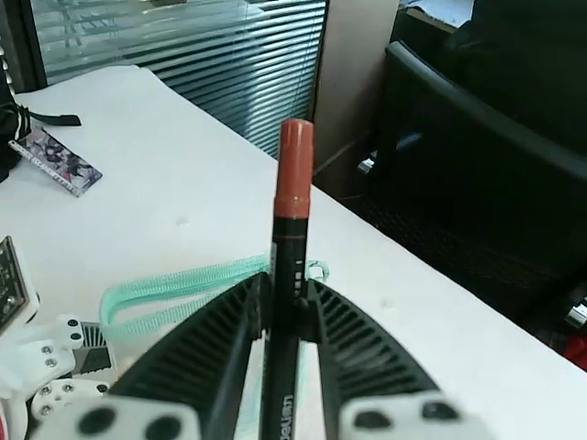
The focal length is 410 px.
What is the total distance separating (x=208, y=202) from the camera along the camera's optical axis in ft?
1.89

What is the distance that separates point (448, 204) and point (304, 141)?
71.3 cm

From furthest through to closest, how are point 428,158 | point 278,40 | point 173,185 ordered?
point 278,40 → point 428,158 → point 173,185

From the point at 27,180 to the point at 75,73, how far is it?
0.31m

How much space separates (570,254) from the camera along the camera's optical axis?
724mm

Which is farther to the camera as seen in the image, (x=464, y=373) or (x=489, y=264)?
(x=489, y=264)

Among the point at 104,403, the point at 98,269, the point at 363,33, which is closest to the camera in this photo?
the point at 104,403

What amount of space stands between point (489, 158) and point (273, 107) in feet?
2.60

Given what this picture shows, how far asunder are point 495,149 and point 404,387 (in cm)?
65.7

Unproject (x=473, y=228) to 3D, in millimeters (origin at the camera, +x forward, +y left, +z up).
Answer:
(780, -320, -16)

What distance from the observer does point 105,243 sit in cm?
49.0

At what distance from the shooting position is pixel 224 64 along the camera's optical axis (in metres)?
1.05

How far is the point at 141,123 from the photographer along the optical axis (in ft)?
2.20

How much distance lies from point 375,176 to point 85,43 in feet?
2.05

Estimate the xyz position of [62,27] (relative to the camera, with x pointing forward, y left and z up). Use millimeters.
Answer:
(690, 402, 323)

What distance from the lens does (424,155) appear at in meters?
0.77

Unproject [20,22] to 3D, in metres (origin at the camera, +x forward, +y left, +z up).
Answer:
(0.605, 0.417, 0.292)

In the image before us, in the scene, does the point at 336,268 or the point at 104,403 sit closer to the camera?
the point at 104,403

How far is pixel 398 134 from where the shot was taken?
0.79m

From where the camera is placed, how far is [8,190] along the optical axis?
1.685 feet

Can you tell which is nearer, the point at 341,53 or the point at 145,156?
the point at 145,156

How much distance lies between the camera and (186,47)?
3.045ft

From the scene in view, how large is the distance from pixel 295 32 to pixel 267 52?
0.12 m
